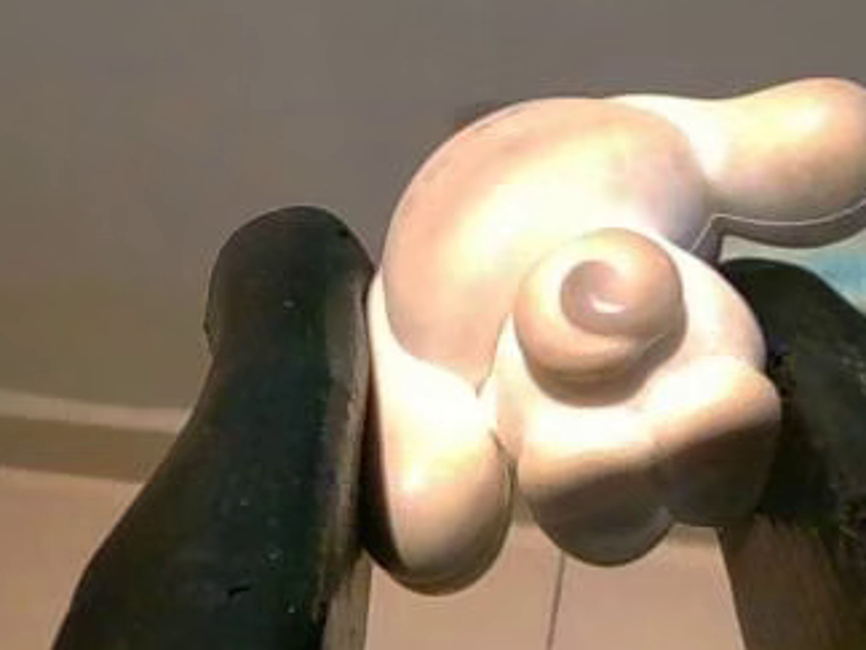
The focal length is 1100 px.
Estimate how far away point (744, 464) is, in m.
0.078
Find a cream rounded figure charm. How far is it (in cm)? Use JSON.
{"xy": [565, 349], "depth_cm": 7.5}
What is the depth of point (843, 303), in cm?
8.6
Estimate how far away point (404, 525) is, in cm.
7.8
